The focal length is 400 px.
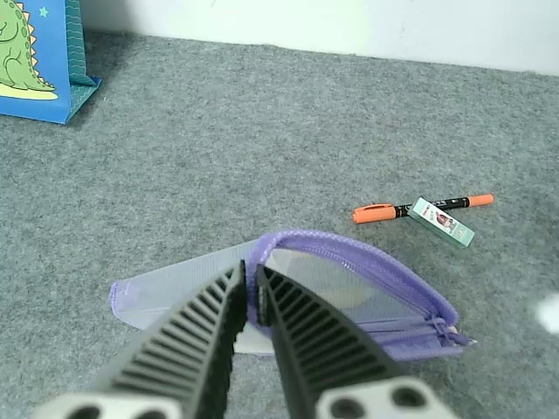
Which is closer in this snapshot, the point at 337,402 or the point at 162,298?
the point at 337,402

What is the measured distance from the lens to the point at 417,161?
34.0 centimetres

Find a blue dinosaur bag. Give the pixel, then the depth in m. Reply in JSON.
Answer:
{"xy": [39, 52], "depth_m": 0.301}

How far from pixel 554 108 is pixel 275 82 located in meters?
0.256

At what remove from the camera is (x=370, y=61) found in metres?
0.361

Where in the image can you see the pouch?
(341, 283)

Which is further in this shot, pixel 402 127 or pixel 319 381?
pixel 402 127

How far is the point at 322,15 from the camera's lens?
1.146ft

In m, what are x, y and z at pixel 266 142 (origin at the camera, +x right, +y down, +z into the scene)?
(-0.003, -0.053, 0.333)

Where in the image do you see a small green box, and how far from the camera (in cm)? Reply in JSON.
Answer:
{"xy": [443, 221], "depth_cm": 31.4}

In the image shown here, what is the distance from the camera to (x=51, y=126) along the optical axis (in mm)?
324

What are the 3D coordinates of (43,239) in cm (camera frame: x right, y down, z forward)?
(-16.7, 2.5, 29.3)

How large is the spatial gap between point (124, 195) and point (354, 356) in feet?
0.855

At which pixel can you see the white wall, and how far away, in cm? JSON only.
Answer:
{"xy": [349, 21], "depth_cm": 35.1}

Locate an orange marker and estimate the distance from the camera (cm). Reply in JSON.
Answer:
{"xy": [403, 210], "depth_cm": 31.7}

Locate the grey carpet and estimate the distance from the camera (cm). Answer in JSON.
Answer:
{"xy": [288, 131], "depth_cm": 33.8}

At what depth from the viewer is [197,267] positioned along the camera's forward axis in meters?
0.282

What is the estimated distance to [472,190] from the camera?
0.335 metres

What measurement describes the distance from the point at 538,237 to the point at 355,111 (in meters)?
0.187

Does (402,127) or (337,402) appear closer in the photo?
(337,402)

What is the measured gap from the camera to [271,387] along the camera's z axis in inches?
10.26

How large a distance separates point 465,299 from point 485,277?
27mm

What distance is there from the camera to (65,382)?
265mm
